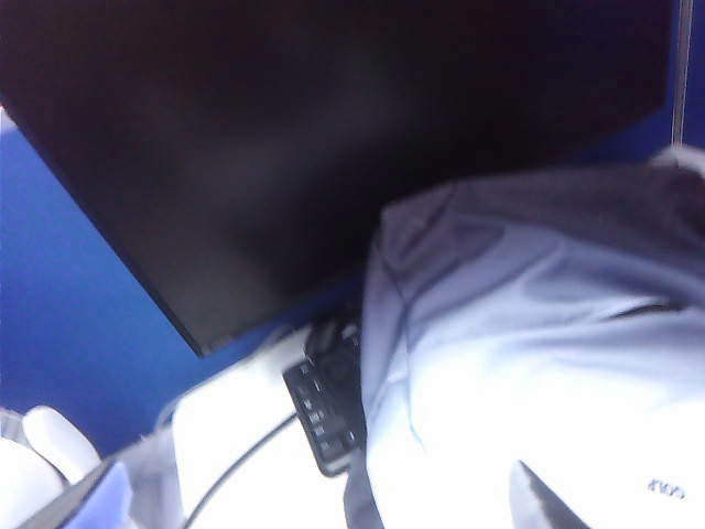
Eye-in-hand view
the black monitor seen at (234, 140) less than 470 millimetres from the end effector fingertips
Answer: Yes.
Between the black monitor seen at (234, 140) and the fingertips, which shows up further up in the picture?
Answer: The black monitor seen at (234, 140).
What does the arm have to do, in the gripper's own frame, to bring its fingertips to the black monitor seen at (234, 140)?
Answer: 101 millimetres to the left, 32 millimetres down and 353 millimetres forward.
